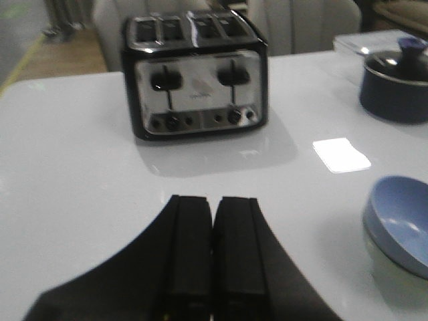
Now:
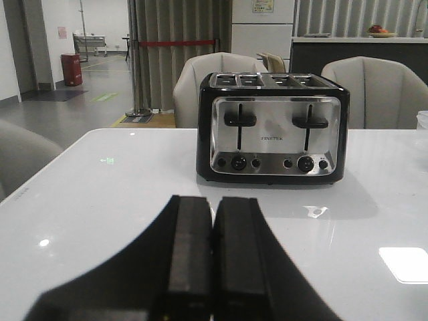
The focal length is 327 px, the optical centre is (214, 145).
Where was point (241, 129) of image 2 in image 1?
[169, 91]
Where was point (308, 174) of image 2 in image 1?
[238, 125]
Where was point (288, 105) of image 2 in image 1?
[211, 62]
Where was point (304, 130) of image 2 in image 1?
[229, 86]
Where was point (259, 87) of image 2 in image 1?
[180, 45]
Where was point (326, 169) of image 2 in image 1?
[253, 120]
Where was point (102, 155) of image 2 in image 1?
[29, 121]
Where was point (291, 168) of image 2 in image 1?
[222, 121]
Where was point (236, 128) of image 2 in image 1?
[164, 91]
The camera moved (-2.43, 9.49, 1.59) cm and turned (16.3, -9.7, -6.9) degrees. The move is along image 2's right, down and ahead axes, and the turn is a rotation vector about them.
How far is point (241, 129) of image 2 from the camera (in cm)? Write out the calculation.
In image 1: (169, 91)
Lens distortion: small
With the camera's turn undone = (169, 91) rotated by (-16.3, 9.7, 6.9) degrees = (226, 183)
Disparity in y = 183 - 129 = 54 px
Pixels from centre = 183 - 145 = 38 px
Depth = (focal length * move down - pixels from centre * move ahead) / disparity = (327 * 9.49 - 38 * 1.59) / 54 = (3103.23 - 60.42) / 54 = 3042.81 / 54 = 56.3 cm
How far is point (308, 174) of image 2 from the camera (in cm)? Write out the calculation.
In image 1: (238, 125)
Lens distortion: small
With the camera's turn undone = (238, 125) rotated by (-16.3, 9.7, 6.9) degrees = (293, 227)
Disparity in y = 227 - 174 = 53 px
Pixels from centre = 227 - 145 = 82 px
Depth = (focal length * move down - pixels from centre * move ahead) / disparity = (327 * 9.49 - 82 * 1.59) / 53 = (3103.23 - 130.38) / 53 = 2972.85 / 53 = 56.1 cm
